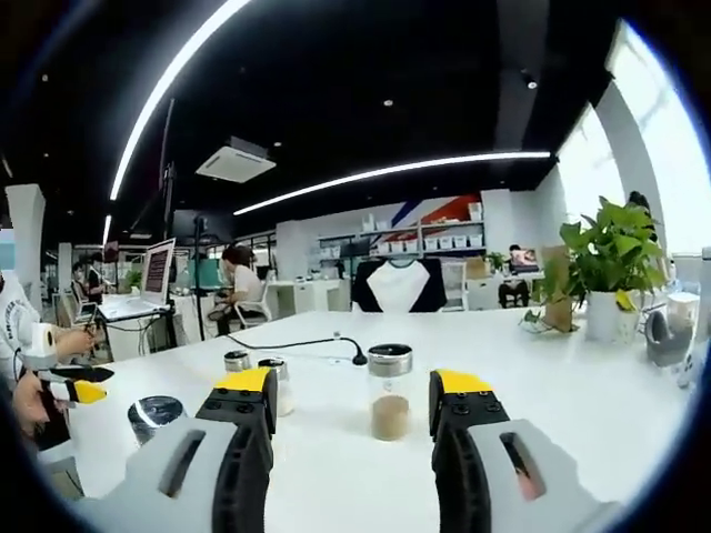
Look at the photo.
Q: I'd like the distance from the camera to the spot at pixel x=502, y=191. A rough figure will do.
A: 404 centimetres.
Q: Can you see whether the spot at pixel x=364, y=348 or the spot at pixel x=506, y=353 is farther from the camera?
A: The spot at pixel x=364, y=348.
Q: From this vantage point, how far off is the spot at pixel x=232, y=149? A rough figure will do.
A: 234 centimetres.
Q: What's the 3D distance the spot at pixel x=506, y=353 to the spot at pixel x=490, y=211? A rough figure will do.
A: 468 centimetres.
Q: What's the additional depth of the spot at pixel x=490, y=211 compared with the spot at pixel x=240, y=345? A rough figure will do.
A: 352 centimetres.
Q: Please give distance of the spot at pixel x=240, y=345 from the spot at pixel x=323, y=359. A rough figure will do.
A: 29 centimetres.
